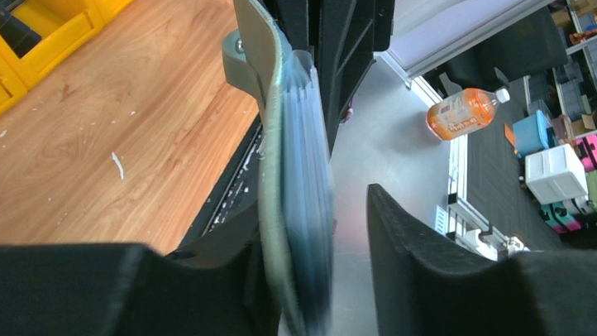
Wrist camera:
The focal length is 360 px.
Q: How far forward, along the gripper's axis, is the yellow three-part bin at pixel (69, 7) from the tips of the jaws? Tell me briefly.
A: 29.2 cm in the pointing direction.
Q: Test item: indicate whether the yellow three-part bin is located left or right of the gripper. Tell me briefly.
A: Left for the yellow three-part bin.
